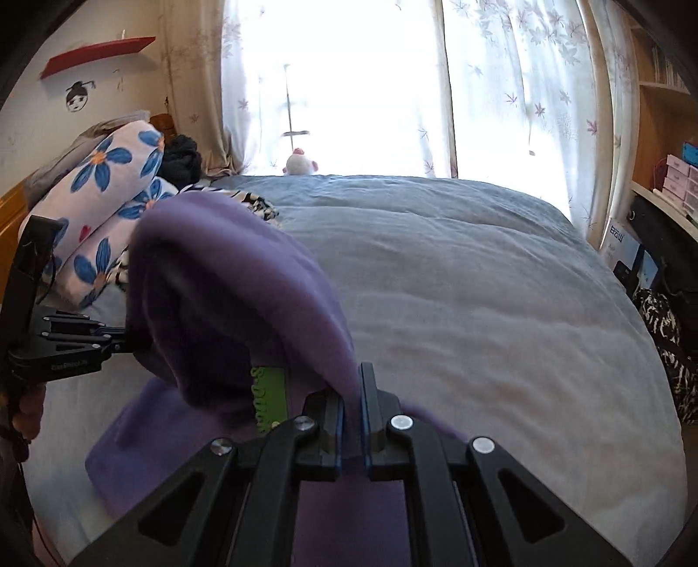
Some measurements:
foreground pick, the point at 345,210 vs the point at 154,472 - The point at 154,472
estimated depth of the point at 488,363 - 34.4 centimetres
estimated depth of the point at 419,273 - 50.7 centimetres
distant one of the point at 366,85, the point at 556,292 - The point at 366,85
depth of the point at 403,524 - 19.0 centimetres
direct distance the point at 154,472–the point at 488,363 - 47.6 centimetres
